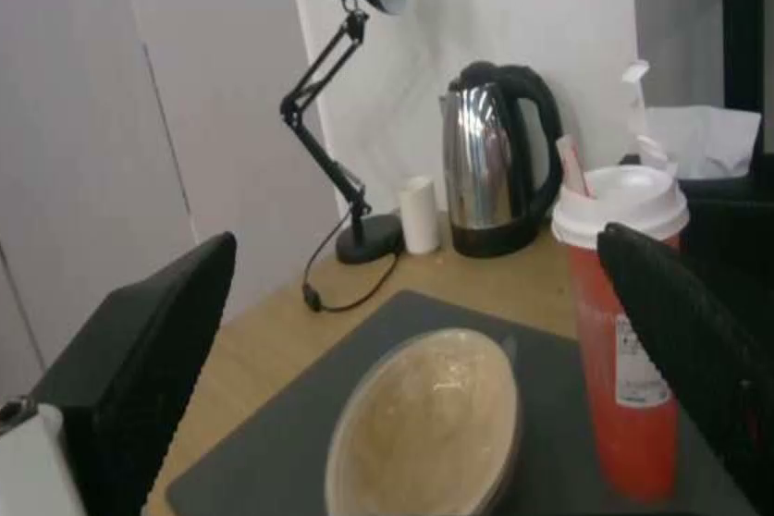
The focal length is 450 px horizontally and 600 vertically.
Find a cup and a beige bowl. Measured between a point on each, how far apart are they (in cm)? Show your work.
Cup: at (416, 195), depth ≈ 80.3 cm
Beige bowl: at (425, 428), depth ≈ 43.9 cm
Difference across the image ≈ 17.3 cm
Depth difference = 80.3 − 43.9 = 36.4 cm
Distance = √(difference across the image² + depth difference²) = √(17.3² + 36.4²) = 40.3 cm
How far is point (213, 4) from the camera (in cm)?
115.6
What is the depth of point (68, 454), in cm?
6.8
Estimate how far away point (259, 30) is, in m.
1.211
